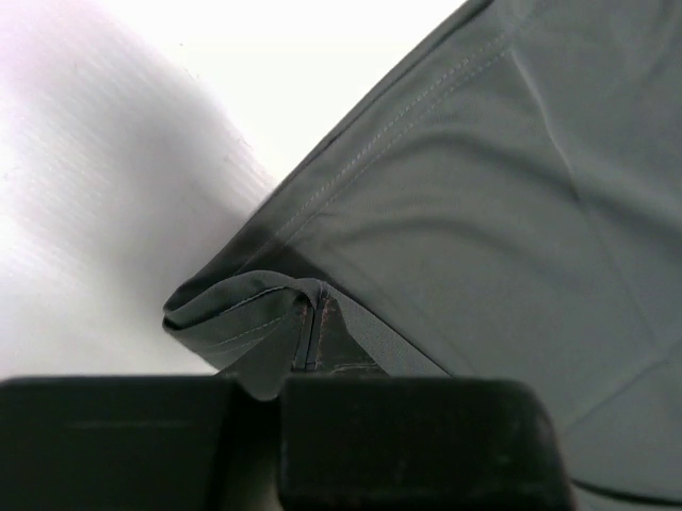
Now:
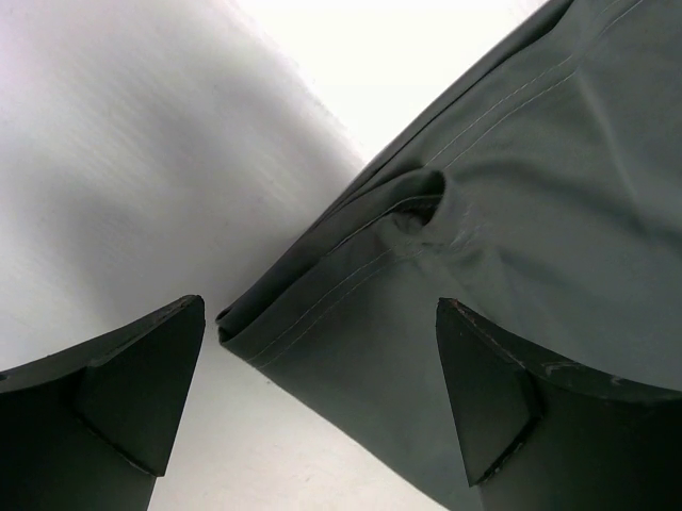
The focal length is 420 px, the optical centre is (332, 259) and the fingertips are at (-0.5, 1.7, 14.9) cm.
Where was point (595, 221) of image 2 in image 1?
[534, 188]
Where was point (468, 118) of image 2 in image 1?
[416, 90]
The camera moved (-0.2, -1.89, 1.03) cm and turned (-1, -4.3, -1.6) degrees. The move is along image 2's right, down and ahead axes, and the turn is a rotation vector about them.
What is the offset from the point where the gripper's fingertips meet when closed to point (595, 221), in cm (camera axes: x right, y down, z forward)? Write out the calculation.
In image 1: (534, 188)
Lens distortion: small
With the camera's turn undone = (534, 188) rotated by (1, 4.3, 1.6) degrees = (577, 184)
Shift in y = 184 - 221 = -37 px
Pixels from centre = 184 - 259 = -75 px
Depth = (focal length * move down - pixels from centre * move ahead) / shift = (420 * (-1.89) - (-75) * 1.03) / (-37) = (-793.8 - (-77.25)) / (-37) = -716.55 / (-37) = 19.4 cm
Right of the camera ≈ 12.3 cm
Down from the camera ≈ -1.8 cm
From the fingertips = (right, down, depth) - fingertips = (12.3, -1.8, 19.4) - (-0.5, 1.7, 14.9) = (12.8, -3.5, 4.5) cm
Between the fingers? no
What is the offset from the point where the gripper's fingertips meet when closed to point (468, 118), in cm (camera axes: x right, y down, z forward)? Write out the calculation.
In image 1: (416, 90)
Lens distortion: small
With the camera's turn undone = (416, 90) rotated by (1, 4.3, 1.6) degrees = (455, 81)
Shift in y = 81 - 118 = -37 px
Pixels from centre = 81 - 259 = -178 px
Depth = (focal length * move down - pixels from centre * move ahead) / shift = (420 * (-1.89) - (-178) * 1.03) / (-37) = (-793.8 - (-183.34)) / (-37) = -610.46 / (-37) = 16.5 cm
Right of the camera = (x - centre x) * depth / focal length = (468 - 332) * 16.5 / 420 = 5.3 cm
Down from the camera = (y - centre y) * depth / focal length = (118 - 259) * 16.5 / 420 = -5.5 cm
From the fingertips = (right, down, depth) - fingertips = (5.3, -5.5, 16.5) - (-0.5, 1.7, 14.9) = (5.8, -7.2, 1.6) cm
Between the fingers? no
